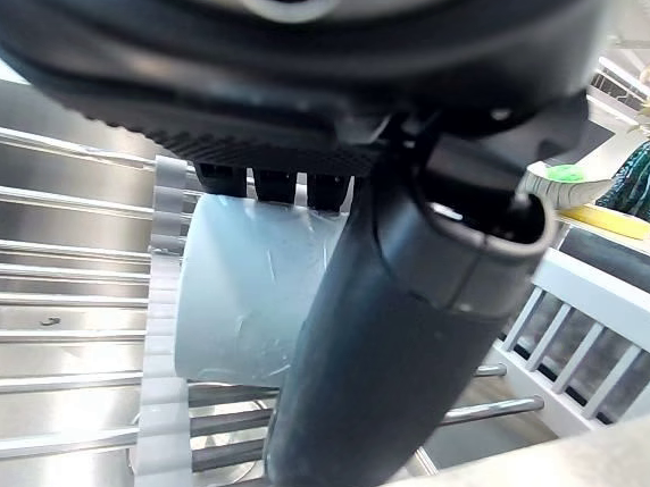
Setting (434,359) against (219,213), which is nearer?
(434,359)

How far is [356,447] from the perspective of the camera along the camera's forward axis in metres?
0.071

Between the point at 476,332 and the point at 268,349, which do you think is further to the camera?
the point at 268,349

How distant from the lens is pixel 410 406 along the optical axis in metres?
0.065

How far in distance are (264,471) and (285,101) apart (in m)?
0.087

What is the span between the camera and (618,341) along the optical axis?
189mm

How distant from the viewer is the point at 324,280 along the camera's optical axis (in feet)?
0.224

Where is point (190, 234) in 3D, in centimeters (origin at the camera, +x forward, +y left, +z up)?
(10.1, 3.9, 0.3)

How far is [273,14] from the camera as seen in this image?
0.138ft

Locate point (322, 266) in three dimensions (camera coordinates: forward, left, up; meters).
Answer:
(0.104, 0.001, -0.007)

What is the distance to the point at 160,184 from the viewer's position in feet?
0.704

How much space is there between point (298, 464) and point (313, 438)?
10mm

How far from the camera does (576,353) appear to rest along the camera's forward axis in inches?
8.11

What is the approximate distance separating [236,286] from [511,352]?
0.224 m

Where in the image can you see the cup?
(236, 297)

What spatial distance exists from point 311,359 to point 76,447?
0.243 ft

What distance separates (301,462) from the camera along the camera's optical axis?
0.077m

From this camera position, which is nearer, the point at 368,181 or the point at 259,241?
the point at 368,181
